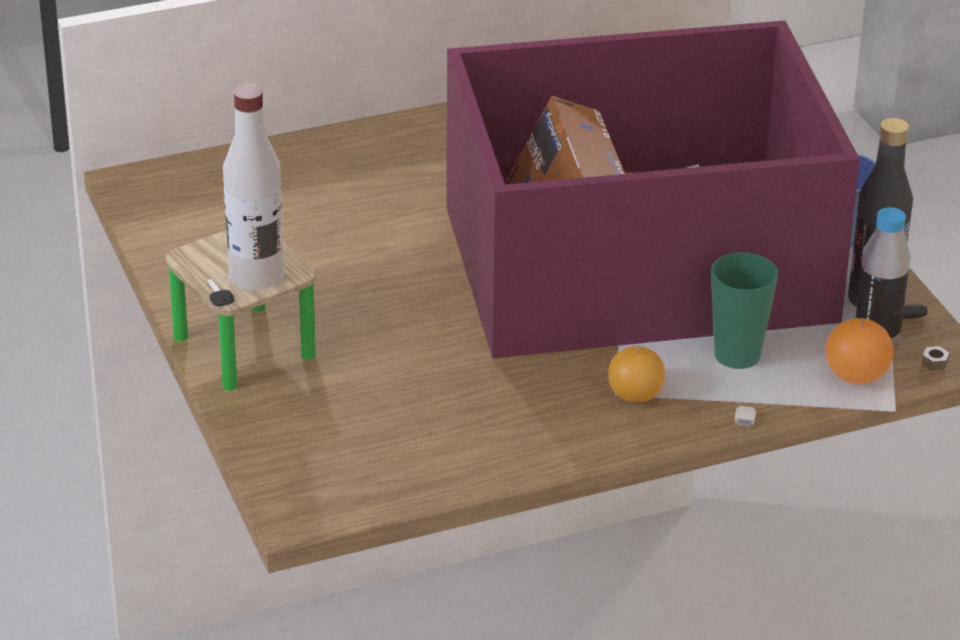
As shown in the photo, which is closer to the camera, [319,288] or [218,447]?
[218,447]

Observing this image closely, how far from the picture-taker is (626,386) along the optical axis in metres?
2.887

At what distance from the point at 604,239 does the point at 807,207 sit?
0.226 metres

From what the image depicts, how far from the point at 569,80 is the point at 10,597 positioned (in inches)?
48.32

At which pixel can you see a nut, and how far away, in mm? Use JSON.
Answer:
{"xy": [935, 358], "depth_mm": 2968}

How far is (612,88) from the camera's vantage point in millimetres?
3143

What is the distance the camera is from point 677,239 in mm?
2928

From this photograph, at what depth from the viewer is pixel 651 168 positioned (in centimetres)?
322.0

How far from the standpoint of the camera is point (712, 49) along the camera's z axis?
313.6 centimetres

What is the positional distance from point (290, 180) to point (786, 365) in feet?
2.206

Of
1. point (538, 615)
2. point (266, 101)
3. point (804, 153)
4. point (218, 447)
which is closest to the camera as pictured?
point (218, 447)

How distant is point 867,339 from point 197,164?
0.877m

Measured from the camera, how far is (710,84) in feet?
10.382

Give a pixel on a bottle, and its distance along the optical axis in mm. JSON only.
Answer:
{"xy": [253, 197], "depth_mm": 2822}

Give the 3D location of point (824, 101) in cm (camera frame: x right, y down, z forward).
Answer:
(38.3, -24.3, 300.2)

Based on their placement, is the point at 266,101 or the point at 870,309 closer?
the point at 870,309

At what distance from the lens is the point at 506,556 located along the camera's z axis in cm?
389.4

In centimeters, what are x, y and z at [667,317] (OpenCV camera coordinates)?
(20.8, -0.3, 299.0)

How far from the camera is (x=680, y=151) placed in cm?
321.3
